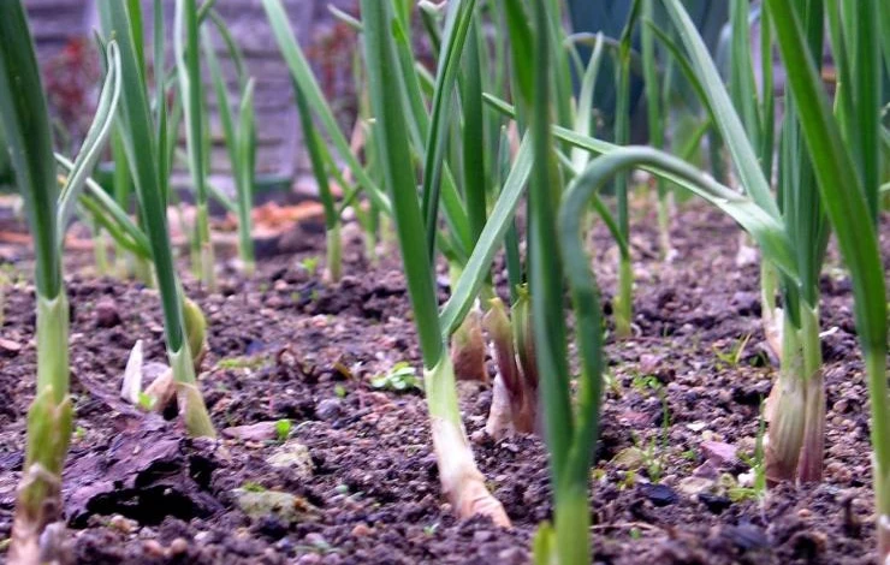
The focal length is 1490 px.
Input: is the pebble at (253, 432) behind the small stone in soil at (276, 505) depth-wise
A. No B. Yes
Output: B. Yes
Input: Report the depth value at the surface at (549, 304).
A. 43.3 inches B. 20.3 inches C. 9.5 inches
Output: B. 20.3 inches
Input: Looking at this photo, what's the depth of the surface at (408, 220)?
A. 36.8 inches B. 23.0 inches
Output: B. 23.0 inches
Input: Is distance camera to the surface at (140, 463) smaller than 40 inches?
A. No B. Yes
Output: B. Yes
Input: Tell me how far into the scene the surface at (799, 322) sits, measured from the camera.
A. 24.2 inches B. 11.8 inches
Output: A. 24.2 inches
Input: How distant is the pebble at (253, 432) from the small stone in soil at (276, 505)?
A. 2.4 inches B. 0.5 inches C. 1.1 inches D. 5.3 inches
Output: D. 5.3 inches
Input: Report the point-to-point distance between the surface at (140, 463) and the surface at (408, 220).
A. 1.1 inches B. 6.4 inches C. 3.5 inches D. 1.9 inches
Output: B. 6.4 inches
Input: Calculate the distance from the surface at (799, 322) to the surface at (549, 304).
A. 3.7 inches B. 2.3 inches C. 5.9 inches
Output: C. 5.9 inches
